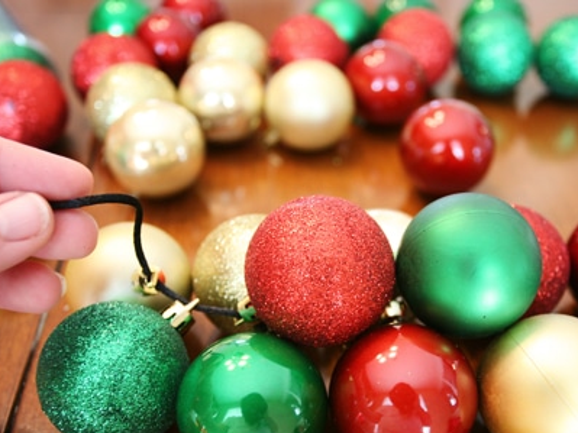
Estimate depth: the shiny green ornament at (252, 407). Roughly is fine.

The camera is 361 millimetres from the shiny green ornament at (252, 407).

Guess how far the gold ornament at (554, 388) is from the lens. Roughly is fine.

Looks like 377 millimetres.

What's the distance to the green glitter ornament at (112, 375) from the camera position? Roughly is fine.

The green glitter ornament at (112, 375) sits about 375 millimetres away.

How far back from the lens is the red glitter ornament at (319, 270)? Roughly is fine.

The camera is 372 millimetres from the red glitter ornament at (319, 270).

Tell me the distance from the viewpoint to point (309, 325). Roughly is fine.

It's 379 millimetres away.

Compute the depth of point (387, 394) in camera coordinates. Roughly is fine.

Point (387, 394) sits about 367 millimetres away.

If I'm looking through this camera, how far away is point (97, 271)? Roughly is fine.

Somewhere near 433 millimetres.

